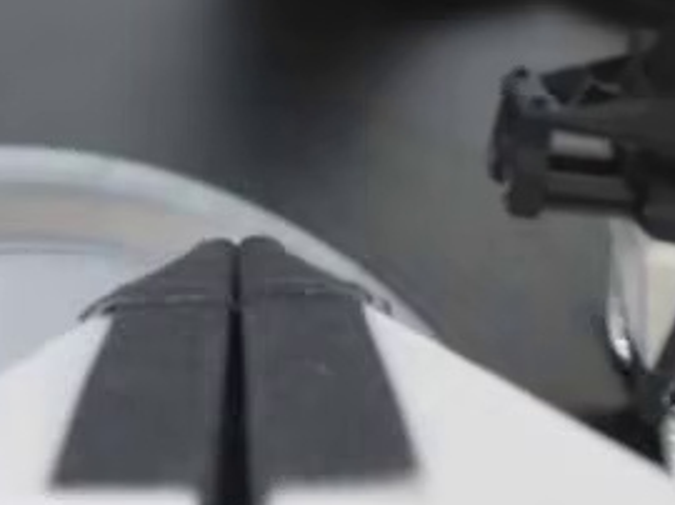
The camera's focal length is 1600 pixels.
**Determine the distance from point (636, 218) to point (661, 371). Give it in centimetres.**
6 centimetres.

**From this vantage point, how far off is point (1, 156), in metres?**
0.52 metres.

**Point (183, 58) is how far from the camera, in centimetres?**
61 centimetres.

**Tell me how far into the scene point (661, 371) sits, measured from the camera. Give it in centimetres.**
50 centimetres.

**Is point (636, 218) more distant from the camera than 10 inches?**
Yes.

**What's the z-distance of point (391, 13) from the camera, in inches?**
27 inches.

